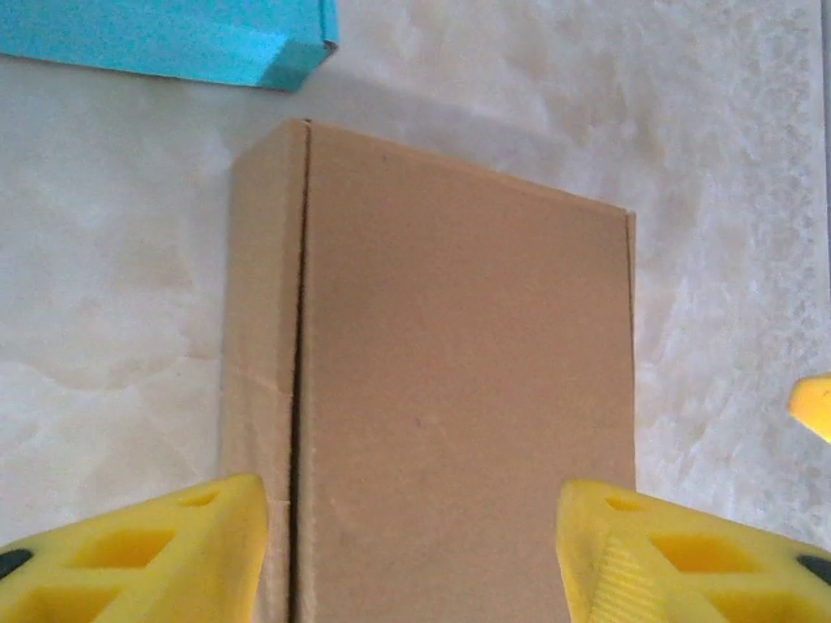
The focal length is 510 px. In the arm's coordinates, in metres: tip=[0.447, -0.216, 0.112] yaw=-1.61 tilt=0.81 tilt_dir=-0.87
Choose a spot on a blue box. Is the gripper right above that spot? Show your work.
Blue box: at (266, 44)
Spot straight below the gripper: (320, 464)
Gap right in the picture ~ -0.005 m
Gap up in the picture ~ 0.116 m
Picture right, in the arm's axes = (cos(yaw), sin(yaw)) = (cos(-1.61), sin(-1.61)) = (-0.039, -0.999)
Picture up, in the arm's axes = (-sin(yaw), cos(yaw)) = (0.999, -0.039)
Move = gap right * picture right + gap up * picture up = -0.005 * (-0.039, -0.999) + 0.116 * (0.999, -0.039) = (0.116, 0.000) m
New position = tip + move = (0.447, -0.216) + (0.116, 0.000) = (0.563, -0.216) m
Length of the move = sqrt(0.116**2 + 0.000**2) = 0.116 m
Lined up (within 0.02 m)? 0.116 >= 0.02, so no
